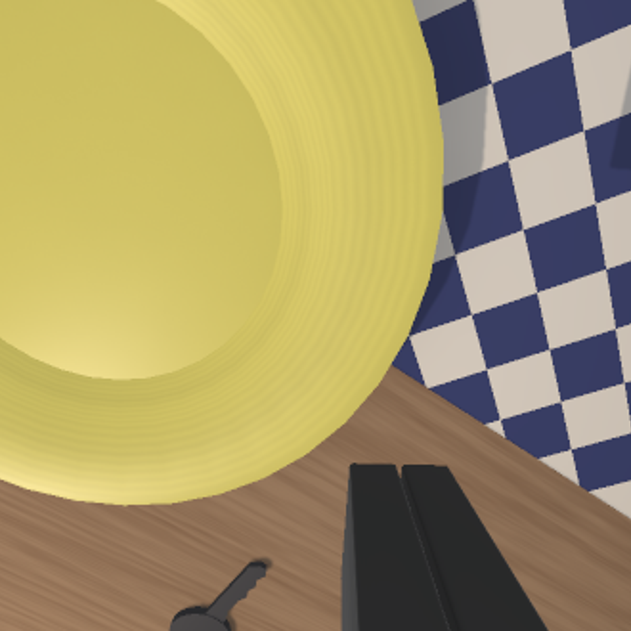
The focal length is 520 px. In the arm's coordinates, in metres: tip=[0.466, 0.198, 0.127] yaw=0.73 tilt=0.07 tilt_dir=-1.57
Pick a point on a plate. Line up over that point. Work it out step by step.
Plate: pixel (119, 228)
Spot straight below the gripper: (364, 359)
Error right in the picture ≈ -0.068 m
Error up in the picture ≈ 0.031 m
Picture right, in the arm's axes = (cos(yaw), sin(yaw)) = (cos(0.73), sin(0.73)) = (0.745, 0.667)
Picture up, in the arm's axes = (-sin(yaw), cos(yaw)) = (-0.667, 0.745)
Move = error right × picture right + error up × picture up = -0.068 × (0.745, 0.667) + 0.031 × (-0.667, 0.745) = (-0.071, -0.022) m
New position = tip + move = (0.466, 0.198) + (-0.071, -0.022) = (0.395, 0.176) m
Length of the move = √((-0.071)² + (-0.022)²) = 0.074 m
Lined up before moving (within 0.02 m)? 0.074 ≥ 0.02, so no
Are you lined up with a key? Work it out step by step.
Key: pixel (211, 620)
Spot straight below the gripper: (364, 359)
Error right in the picture ≈ -0.049 m
Error up in the picture ≈ -0.118 m
Picture right, in the arm's axes = (cos(yaw), sin(yaw)) = (cos(0.73), sin(0.73)) = (0.745, 0.667)
Picture up, in the arm's axes = (-sin(yaw), cos(yaw)) = (-0.667, 0.745)
Move = error right × picture right + error up × picture up = -0.049 × (0.745, 0.667) + (-0.118) × (-0.667, 0.745) = (0.042, -0.121) m
New position = tip + move = (0.466, 0.198) + (0.042, -0.121) = (0.508, 0.077) m
Length of the move = √(0.042² + (-0.121)²) = 0.128 m
Lined up (within 0.02 m)? 0.128 ≥ 0.02, so no
